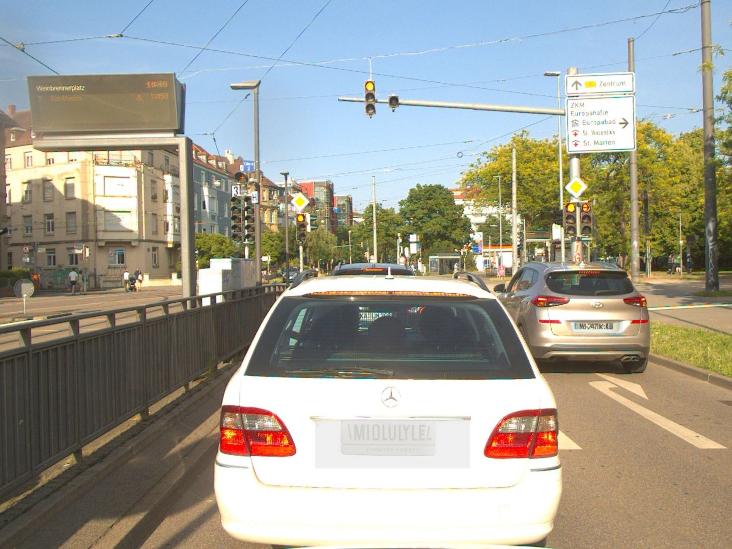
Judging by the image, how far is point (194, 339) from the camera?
8169 millimetres

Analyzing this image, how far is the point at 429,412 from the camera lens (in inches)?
129

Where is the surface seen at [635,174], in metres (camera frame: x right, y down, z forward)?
(15.92, -5.61, 43.03)

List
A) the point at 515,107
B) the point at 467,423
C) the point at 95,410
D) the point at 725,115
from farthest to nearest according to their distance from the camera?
the point at 725,115
the point at 515,107
the point at 95,410
the point at 467,423

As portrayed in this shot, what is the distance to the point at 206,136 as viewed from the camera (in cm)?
2420

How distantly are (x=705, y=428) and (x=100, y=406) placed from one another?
18.3 feet

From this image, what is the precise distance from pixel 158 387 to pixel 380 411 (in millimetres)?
4072

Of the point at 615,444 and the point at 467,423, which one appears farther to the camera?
the point at 615,444

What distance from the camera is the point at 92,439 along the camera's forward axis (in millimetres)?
5135

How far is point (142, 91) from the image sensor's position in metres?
8.41

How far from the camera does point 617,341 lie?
33.9 ft

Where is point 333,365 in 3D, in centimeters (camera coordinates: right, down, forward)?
(-15, 40, 344)

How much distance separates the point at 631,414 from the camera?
7.87 metres

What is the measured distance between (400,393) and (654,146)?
166 feet

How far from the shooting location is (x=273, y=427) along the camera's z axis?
3370mm

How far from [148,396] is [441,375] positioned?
12.7 feet

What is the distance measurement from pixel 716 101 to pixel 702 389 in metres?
18.5

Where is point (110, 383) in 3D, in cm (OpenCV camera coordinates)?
(-191, 77, 559)

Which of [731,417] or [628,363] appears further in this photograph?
[628,363]

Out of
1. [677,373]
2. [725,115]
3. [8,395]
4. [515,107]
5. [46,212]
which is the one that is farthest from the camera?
[46,212]

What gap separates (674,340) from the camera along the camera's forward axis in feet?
45.5

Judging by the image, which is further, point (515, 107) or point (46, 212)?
point (46, 212)

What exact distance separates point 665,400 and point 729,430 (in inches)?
65.4
